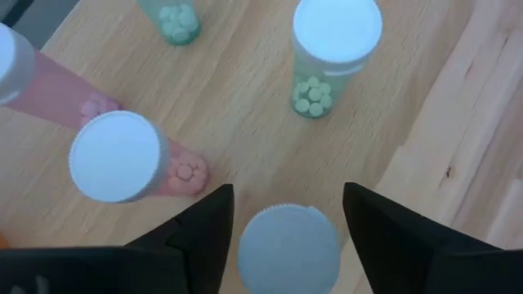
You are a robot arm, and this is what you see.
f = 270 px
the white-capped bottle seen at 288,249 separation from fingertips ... 0.044 metres
